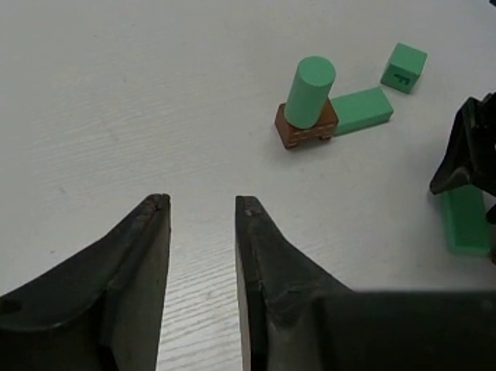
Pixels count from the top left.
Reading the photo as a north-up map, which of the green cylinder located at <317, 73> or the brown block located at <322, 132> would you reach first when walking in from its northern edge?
the green cylinder
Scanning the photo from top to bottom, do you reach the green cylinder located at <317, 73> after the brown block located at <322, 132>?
no
